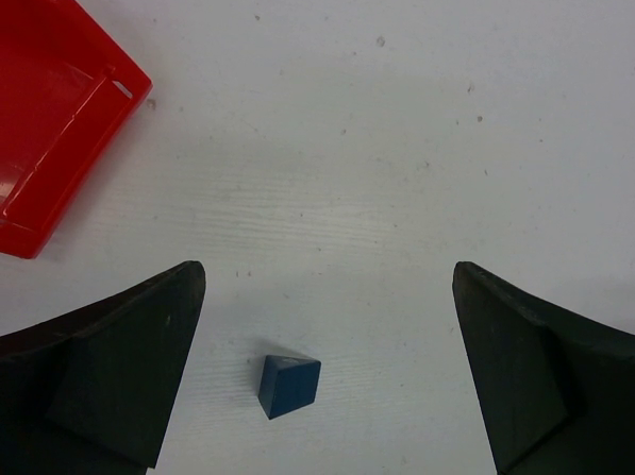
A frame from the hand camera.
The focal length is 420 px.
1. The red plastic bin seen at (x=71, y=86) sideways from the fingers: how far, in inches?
left: 6.2 in
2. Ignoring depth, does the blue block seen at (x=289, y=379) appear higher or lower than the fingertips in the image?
lower
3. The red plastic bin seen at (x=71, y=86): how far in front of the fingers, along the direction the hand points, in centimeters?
14.6 cm
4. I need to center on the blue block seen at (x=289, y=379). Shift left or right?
left
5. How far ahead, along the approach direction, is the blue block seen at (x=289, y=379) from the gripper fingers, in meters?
0.019 m
